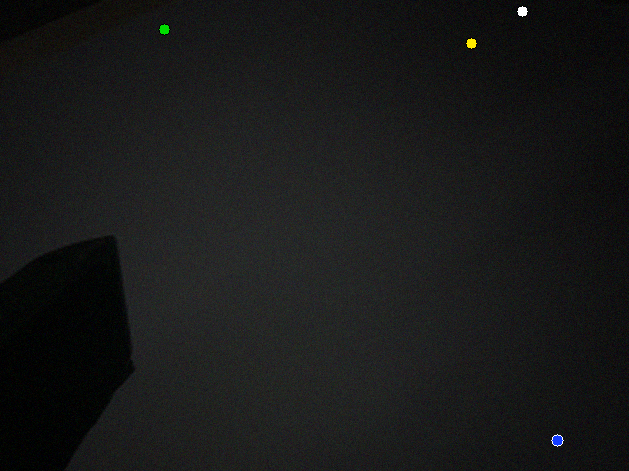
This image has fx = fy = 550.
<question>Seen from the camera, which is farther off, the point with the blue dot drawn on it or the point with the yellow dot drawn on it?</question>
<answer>point with the yellow dot drawn on it</answer>
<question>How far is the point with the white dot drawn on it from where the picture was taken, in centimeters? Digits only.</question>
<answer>34.1</answer>
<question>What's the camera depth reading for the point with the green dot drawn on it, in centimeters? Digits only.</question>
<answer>37.6</answer>
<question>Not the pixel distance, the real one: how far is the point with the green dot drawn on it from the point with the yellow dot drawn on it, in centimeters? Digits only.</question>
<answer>20.8</answer>
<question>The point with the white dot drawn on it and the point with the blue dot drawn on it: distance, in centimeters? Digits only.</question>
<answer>27.6</answer>
